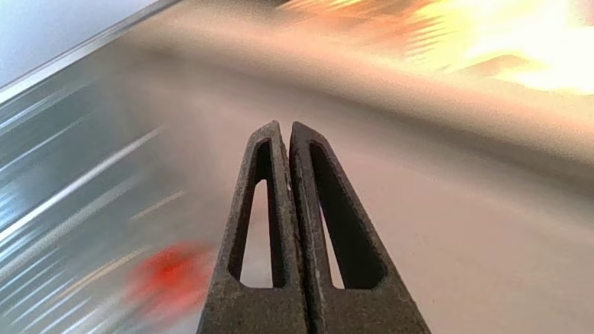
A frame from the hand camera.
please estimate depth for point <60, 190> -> 54.9 centimeters
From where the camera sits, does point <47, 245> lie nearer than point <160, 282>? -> yep
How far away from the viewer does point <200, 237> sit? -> 63.8 centimeters
